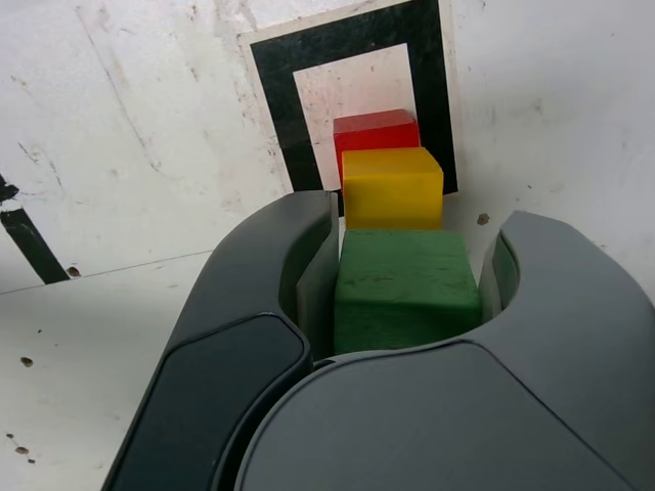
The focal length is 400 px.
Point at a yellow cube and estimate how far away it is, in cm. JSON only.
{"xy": [392, 186], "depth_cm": 15.7}
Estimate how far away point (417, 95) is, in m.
0.221
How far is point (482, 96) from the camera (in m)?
0.220
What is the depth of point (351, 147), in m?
0.195
